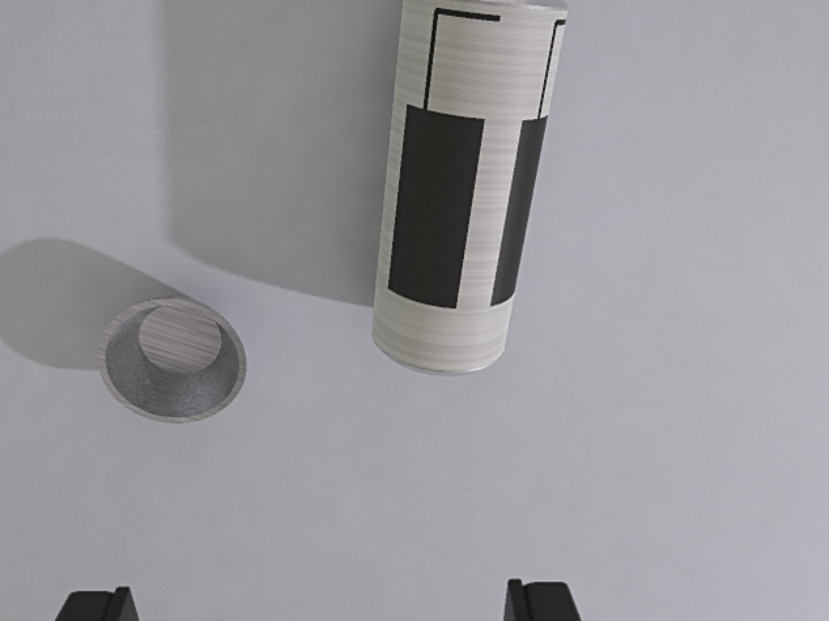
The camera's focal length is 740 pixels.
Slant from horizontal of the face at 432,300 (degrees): 21 deg
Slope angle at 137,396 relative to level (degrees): 68 deg
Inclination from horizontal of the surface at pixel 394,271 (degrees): 59 deg
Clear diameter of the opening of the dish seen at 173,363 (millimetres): 51 mm
